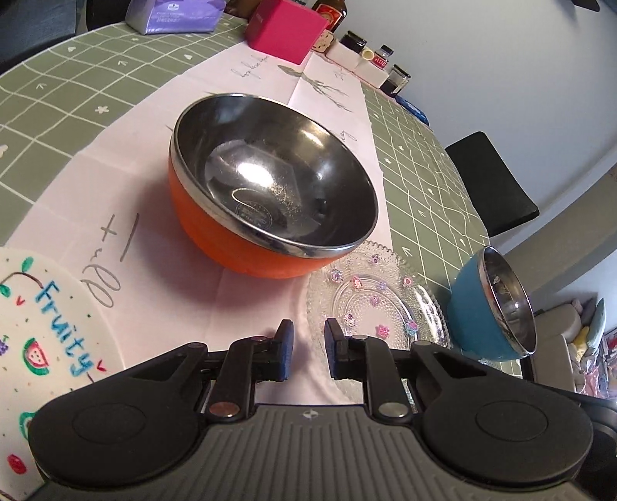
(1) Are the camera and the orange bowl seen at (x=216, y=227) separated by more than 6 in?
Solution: Nope
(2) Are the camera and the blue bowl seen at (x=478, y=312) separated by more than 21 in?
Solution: Nope
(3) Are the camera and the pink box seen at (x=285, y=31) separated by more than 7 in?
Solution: Yep
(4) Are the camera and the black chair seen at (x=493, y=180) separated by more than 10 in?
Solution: Yep
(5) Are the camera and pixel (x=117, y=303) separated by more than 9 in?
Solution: Nope
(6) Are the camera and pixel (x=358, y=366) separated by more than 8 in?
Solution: Nope
